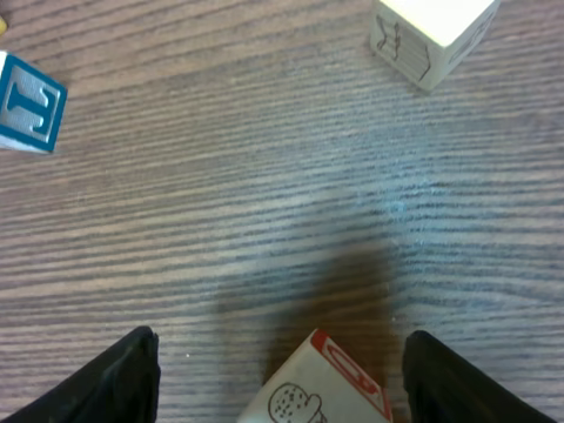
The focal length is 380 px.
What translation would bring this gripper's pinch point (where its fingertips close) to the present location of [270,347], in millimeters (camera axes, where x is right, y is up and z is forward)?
(-6, -12, 37)

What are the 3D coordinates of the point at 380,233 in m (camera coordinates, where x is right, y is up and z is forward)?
(0.034, -0.007, 0.130)

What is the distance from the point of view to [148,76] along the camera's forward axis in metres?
0.16

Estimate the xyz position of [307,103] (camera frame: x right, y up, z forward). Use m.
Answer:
(0.010, 0.040, 0.143)

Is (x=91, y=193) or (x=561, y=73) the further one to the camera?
(x=91, y=193)

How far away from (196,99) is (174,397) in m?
0.11

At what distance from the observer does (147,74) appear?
15.8 cm

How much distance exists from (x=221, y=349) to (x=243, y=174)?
0.208 feet

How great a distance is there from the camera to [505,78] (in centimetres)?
13.0

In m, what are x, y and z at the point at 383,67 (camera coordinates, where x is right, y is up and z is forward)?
(0.038, 0.053, 0.139)

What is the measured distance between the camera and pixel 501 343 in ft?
0.39

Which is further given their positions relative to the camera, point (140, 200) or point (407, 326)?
point (140, 200)

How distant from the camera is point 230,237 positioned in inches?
5.55

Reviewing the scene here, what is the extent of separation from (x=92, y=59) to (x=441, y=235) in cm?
15.9

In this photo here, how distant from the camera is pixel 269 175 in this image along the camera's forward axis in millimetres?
141

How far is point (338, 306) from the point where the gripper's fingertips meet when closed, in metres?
0.04

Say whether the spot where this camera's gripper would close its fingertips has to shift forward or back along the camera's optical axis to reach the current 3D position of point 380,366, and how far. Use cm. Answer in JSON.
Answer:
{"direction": "forward", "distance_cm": 2.9}

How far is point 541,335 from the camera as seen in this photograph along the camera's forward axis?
4.56 inches

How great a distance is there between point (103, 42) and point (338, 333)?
153mm

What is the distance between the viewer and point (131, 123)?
0.16 metres

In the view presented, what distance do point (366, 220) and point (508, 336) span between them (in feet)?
0.19

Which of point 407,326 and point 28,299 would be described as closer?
point 407,326

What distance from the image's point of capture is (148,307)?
0.14 metres

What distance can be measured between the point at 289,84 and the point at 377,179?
1.96 inches

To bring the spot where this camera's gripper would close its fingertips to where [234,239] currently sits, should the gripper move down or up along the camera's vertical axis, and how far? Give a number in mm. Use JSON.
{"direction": "up", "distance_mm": 24}
